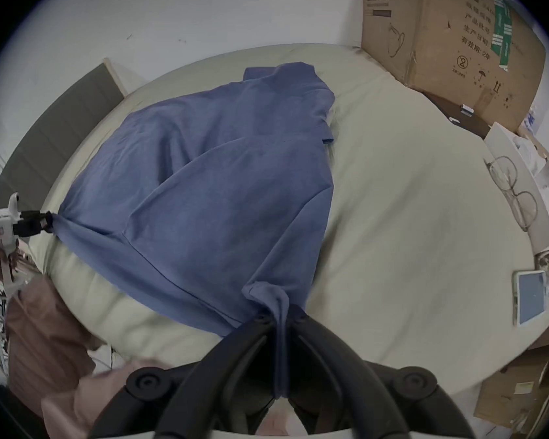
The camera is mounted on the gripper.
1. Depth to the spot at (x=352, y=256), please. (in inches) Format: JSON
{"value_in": 5.7}
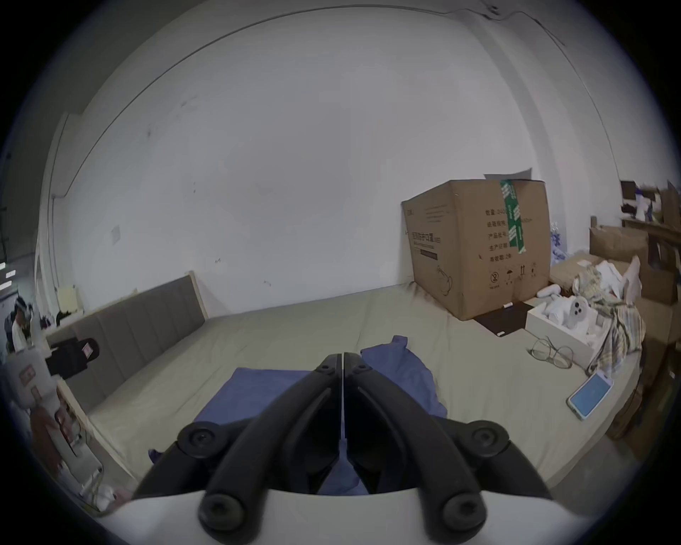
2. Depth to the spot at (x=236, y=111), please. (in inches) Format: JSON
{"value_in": 39.4}
